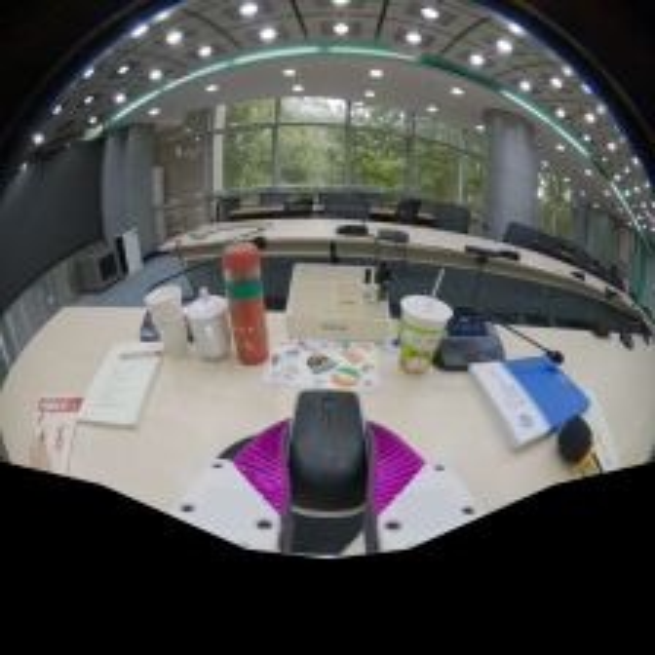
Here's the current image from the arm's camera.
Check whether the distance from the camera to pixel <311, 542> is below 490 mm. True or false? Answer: True.
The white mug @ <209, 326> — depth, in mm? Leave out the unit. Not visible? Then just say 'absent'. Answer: 426
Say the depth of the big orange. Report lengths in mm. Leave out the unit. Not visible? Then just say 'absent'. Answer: absent
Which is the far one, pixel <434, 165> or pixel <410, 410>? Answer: pixel <434, 165>
